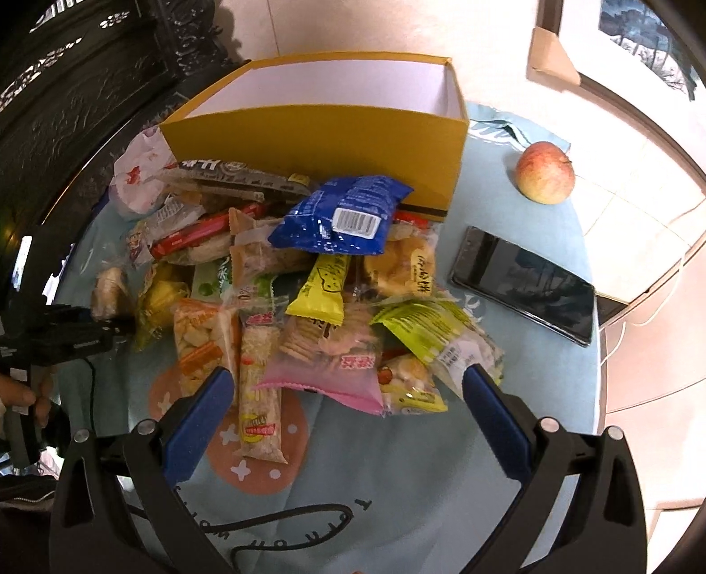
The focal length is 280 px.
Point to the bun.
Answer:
[109, 288]

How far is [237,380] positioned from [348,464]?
0.10 meters

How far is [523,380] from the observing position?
18.6 cm

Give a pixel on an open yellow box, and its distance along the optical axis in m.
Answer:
[317, 131], 0.205 m

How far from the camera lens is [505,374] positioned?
0.19 meters

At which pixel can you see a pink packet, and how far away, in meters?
(326, 373), 0.165 meters

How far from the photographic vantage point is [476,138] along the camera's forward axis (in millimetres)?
352

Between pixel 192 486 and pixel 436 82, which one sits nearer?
pixel 192 486

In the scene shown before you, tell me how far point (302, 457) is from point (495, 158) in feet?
1.38

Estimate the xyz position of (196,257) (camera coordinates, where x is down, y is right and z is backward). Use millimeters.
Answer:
(-27, -137, -212)

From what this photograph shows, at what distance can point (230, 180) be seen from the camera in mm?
208

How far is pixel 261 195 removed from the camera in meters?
0.22

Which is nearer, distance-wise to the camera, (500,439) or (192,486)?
(500,439)

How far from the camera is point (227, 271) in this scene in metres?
0.22

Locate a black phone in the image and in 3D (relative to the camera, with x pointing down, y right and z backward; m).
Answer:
[527, 283], at (-0.003, 0.163, -0.221)

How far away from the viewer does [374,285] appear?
0.20 m

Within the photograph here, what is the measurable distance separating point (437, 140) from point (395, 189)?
0.179ft

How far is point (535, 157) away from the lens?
23.5cm

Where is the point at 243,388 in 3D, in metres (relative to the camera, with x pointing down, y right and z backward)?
(0.072, -0.078, -0.175)

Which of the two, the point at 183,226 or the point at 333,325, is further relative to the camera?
the point at 183,226

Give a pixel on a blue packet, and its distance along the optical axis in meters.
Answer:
[344, 216], 0.178 meters

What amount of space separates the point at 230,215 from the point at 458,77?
1.512ft

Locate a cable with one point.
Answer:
[286,513]
